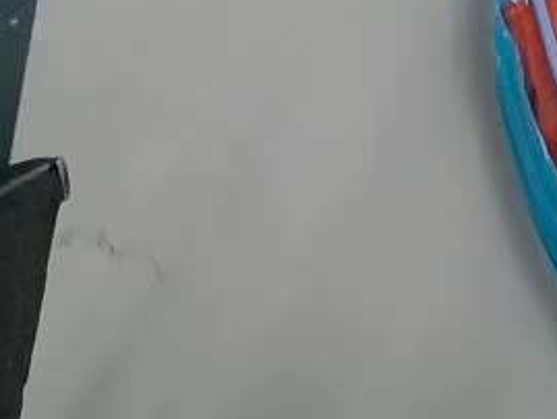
The scene depth at point [495, 293] is 219 mm.
In this photo, of point [531, 173] and point [96, 117], the one closer to the camera is point [531, 173].
The distance between the lens and point [249, 183] is 246 mm.
The z-distance from the camera to point [160, 225] is 241 mm.
Point [160, 225] and point [531, 173] are 106 mm apart.
Relative to the camera, point [102, 146] sits at a depth of 259 mm.
